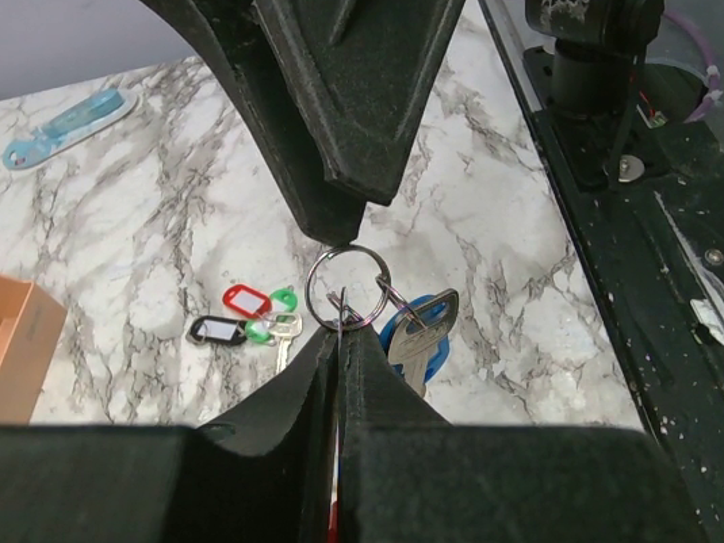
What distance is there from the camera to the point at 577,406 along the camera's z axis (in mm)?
316

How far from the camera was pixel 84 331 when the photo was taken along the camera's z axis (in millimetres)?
435

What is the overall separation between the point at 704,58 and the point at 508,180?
9.03 inches

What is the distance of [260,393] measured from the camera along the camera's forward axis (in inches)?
3.69

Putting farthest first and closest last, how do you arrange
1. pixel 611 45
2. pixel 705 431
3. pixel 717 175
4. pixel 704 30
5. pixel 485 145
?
pixel 704 30 > pixel 485 145 > pixel 717 175 > pixel 611 45 > pixel 705 431

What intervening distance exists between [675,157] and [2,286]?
1.783 feet

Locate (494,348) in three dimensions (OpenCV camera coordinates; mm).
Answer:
(88, 51, 350)

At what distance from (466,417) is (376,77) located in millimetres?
259

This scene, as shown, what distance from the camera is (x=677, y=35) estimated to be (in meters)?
0.504

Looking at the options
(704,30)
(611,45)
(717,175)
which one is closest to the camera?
(611,45)

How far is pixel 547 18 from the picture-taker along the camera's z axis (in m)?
0.381

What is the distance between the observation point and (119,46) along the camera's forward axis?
699mm

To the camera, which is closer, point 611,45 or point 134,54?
point 611,45

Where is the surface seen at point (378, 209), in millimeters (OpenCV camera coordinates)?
(14, -53, 449)

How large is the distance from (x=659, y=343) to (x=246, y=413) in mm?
321

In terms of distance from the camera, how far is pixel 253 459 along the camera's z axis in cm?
4.2

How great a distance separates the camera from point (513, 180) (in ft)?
1.431

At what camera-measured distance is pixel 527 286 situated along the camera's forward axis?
373mm

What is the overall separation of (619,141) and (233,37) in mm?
340

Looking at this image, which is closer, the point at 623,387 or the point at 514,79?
the point at 623,387

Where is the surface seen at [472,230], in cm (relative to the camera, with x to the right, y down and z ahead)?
(8.7, -3.2, 41.3)

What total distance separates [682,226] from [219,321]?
1.133 ft

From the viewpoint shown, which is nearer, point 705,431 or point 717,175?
point 705,431
